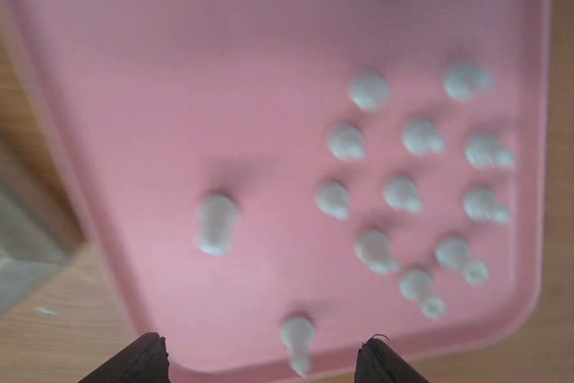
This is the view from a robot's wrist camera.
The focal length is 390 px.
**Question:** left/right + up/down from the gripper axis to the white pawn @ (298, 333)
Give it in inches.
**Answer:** 0.7 to the right; 3.0 down

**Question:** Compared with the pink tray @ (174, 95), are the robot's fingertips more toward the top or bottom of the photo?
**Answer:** bottom

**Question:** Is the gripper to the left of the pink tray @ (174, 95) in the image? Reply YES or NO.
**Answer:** NO

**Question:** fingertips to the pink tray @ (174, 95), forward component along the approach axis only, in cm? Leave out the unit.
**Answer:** 11.4

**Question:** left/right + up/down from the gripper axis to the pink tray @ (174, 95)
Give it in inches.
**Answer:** 1.7 to the left; 1.9 up

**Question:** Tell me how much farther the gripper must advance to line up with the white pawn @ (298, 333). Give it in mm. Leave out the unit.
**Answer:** 95

